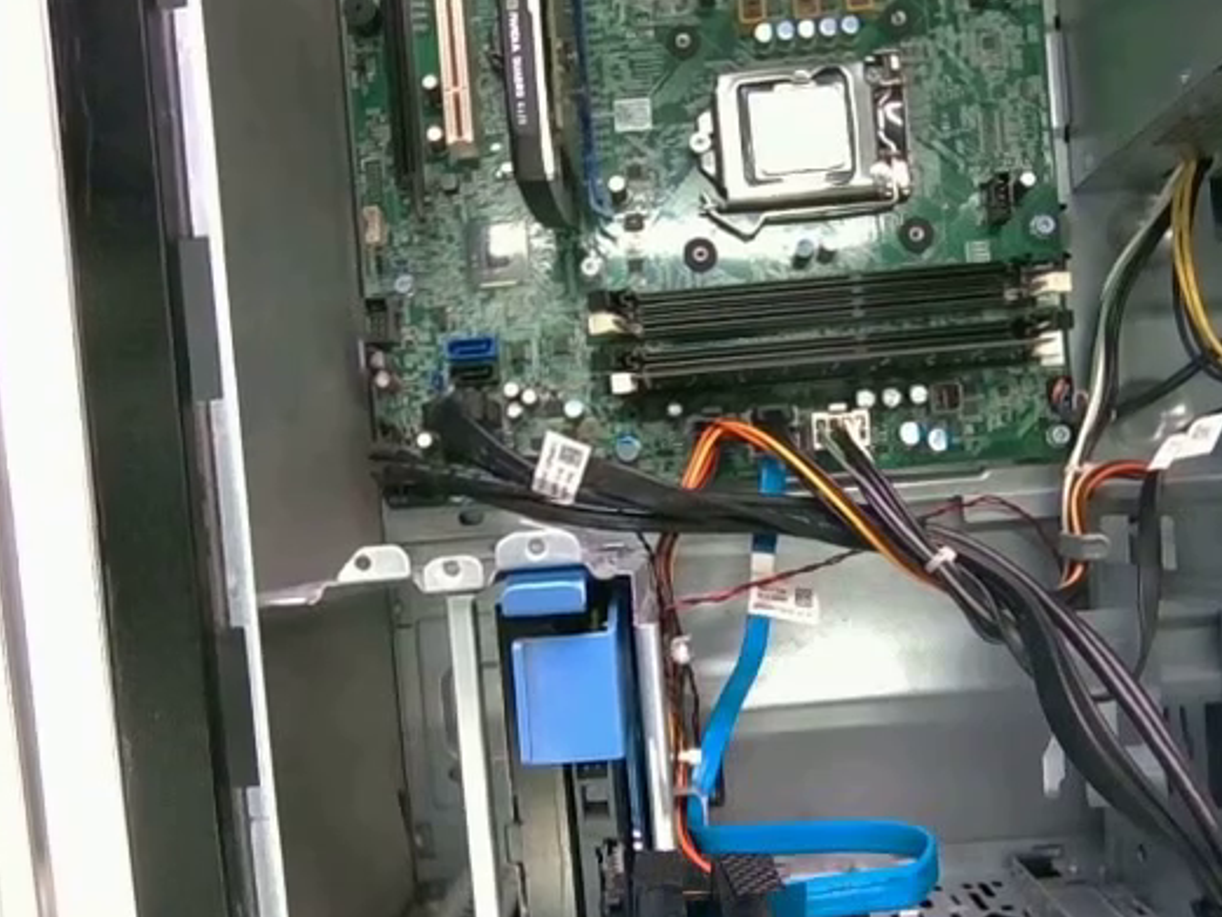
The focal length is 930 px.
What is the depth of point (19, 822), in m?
0.364
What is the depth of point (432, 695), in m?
0.350
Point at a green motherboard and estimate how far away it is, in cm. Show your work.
Position in the image: (674, 195)
Opposite edges: (357, 218), (1058, 218)
Size in pixels = 1058 − 357 = 701 px
True size ≈ 24.6 cm
Depth = focal length × true size / size in pixels = 930 × 24.6 / 701 = 32.6 cm
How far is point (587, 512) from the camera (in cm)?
27.2
